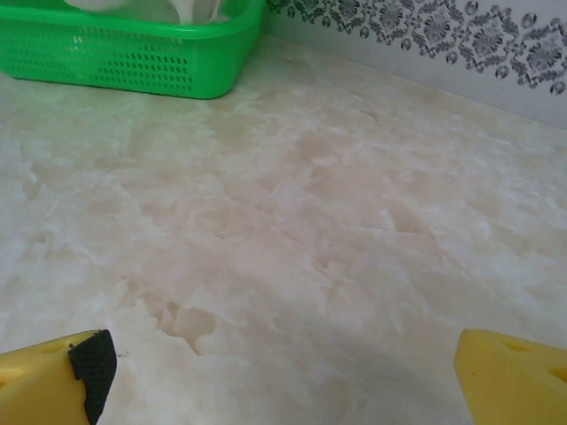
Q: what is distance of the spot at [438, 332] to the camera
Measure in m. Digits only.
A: 0.24
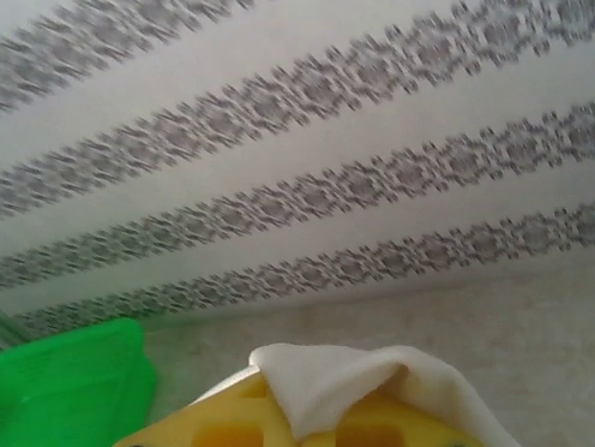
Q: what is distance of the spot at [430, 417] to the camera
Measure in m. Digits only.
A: 0.07
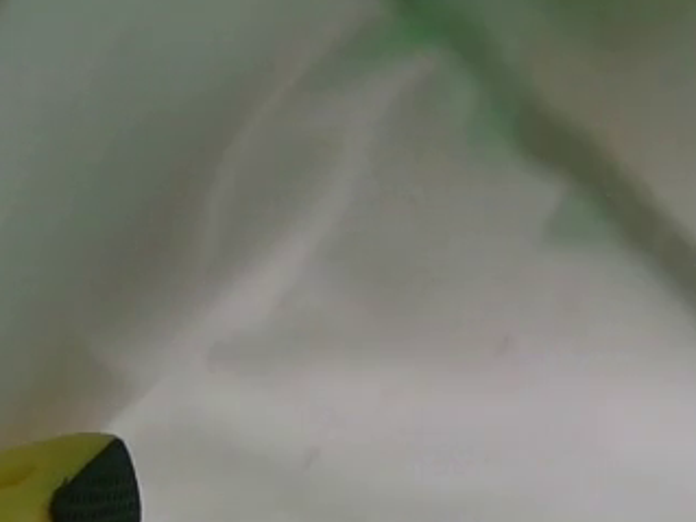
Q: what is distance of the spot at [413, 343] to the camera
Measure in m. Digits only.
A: 0.14
